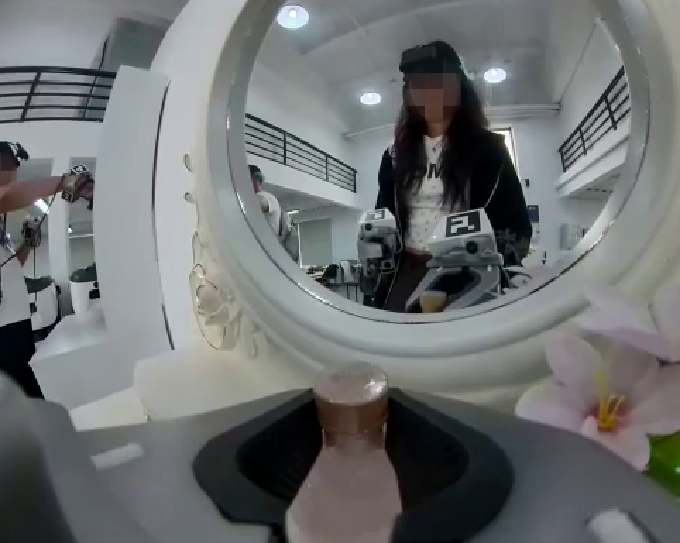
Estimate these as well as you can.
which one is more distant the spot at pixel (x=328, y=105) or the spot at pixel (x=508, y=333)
the spot at pixel (x=328, y=105)
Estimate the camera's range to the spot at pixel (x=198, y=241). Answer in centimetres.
27.2 centimetres
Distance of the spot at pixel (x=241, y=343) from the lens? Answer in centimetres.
24.3 centimetres
